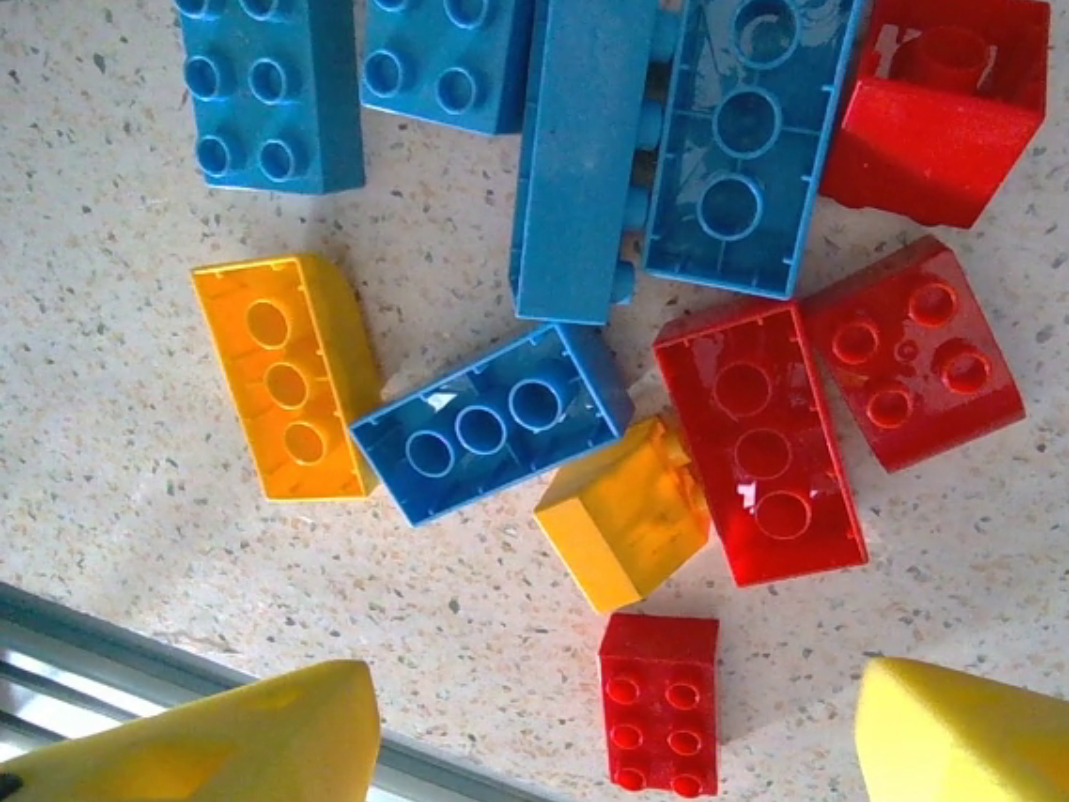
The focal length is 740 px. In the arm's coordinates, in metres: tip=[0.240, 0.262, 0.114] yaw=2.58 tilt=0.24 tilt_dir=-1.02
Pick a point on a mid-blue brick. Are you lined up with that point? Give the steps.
Mid-blue brick: at (771, 30)
Where the gripper would land: (687, 453)
Gap right in the image ≈ 0.014 m
Gap up in the image ≈ 0.085 m
Image right, in the arm's axes = (cos(yaw), sin(yaw)) = (cos(2.58), sin(2.58)) = (-0.846, 0.533)
Image up, in the arm's axes = (-sin(yaw), cos(yaw)) = (-0.533, -0.846)
Move = gap right × image right + gap up × image up = 0.014 × (-0.846, 0.533) + 0.085 × (-0.533, -0.846) = (-0.057, -0.064) m
New position = tip + move = (0.240, 0.262) + (-0.057, -0.064) = (0.183, 0.198) m
Distance to move = √((-0.057)² + (-0.064)²) = 0.086 m
Lined up (within 0.02 m)? 0.086 ≥ 0.02, so no
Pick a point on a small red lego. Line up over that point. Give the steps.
Small red lego: at (904, 335)
Where the gripper would land: (687, 453)
Gap right in the image ≈ 0.043 m
Gap up in the image ≈ 0.029 m
Image right, in the arm's axes = (cos(yaw), sin(yaw)) = (cos(2.58), sin(2.58)) = (-0.846, 0.533)
Image up, in the arm's axes = (-sin(yaw), cos(yaw)) = (-0.533, -0.846)
Move = gap right × image right + gap up × image up = 0.043 × (-0.846, 0.533) + 0.029 × (-0.533, -0.846) = (-0.052, -0.002) m
New position = tip + move = (0.240, 0.262) + (-0.052, -0.002) = (0.188, 0.260) m
Distance to move = √((-0.052)² + (-0.002)²) = 0.052 m
Lined up already (within 0.02 m)? 0.052 ≥ 0.02, so no
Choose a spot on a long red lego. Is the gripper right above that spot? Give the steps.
Long red lego: at (737, 363)
Where the gripper would land: (687, 453)
Gap right in the image ≈ 0.010 m
Gap up in the image ≈ 0.022 m
Image right, in the arm's axes = (cos(yaw), sin(yaw)) = (cos(2.58), sin(2.58)) = (-0.846, 0.533)
Image up, in the arm's axes = (-sin(yaw), cos(yaw)) = (-0.533, -0.846)
Move = gap right × image right + gap up × image up = 0.010 × (-0.846, 0.533) + 0.022 × (-0.533, -0.846) = (-0.020, -0.013) m
New position = tip + move = (0.240, 0.262) + (-0.020, -0.013) = (0.220, 0.249) m
Distance to move = √((-0.020)² + (-0.013)²) = 0.024 m
Lined up (within 0.02 m)? 0.024 ≥ 0.02, so no
